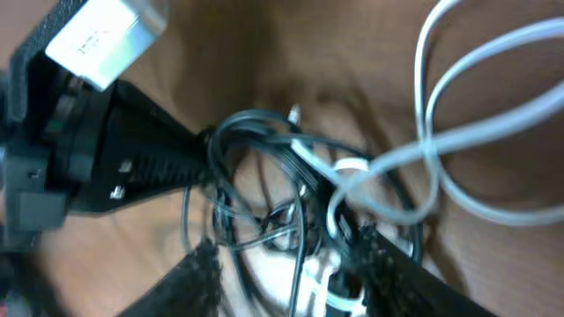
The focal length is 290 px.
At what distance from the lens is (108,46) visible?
110mm

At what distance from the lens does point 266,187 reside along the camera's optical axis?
199 mm

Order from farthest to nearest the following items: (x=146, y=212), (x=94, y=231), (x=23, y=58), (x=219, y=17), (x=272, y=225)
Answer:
(x=94, y=231) → (x=146, y=212) → (x=219, y=17) → (x=272, y=225) → (x=23, y=58)

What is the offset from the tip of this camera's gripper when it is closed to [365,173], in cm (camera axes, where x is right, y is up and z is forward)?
(4.8, 2.6, 6.5)

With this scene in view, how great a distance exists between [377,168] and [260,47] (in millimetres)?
118

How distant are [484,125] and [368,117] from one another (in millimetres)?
56

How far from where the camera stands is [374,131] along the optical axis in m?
0.163

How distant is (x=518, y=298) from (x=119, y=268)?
12.44 inches

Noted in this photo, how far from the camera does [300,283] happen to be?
183mm

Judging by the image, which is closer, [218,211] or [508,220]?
[508,220]

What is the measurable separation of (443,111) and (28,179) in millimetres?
188

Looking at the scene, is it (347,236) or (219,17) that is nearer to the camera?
(347,236)

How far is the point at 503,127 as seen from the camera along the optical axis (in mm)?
133

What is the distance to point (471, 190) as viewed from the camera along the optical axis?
139 mm

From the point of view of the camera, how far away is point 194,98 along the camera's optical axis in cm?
23.8

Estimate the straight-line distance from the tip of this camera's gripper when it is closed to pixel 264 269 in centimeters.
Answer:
11.2

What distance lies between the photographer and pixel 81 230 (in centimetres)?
32.6

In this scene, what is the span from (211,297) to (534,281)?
5.52 inches

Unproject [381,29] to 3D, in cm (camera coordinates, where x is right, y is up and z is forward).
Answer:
(5.8, 7.3, 16.3)

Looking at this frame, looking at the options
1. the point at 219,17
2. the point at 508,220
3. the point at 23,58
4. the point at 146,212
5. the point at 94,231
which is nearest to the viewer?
the point at 23,58

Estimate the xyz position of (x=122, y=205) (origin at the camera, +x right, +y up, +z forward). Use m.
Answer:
(-0.092, -0.028, 0.166)

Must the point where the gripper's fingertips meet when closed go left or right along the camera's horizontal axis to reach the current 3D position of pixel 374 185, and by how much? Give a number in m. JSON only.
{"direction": "right", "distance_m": 0.054}

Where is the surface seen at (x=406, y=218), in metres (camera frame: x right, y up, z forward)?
(0.068, -0.033, 0.153)

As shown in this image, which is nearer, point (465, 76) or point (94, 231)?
point (465, 76)

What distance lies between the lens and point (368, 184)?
0.164 meters

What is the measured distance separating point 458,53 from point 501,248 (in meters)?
0.097

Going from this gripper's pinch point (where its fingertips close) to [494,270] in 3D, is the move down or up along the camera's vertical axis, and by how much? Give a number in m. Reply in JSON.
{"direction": "down", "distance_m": 0.019}
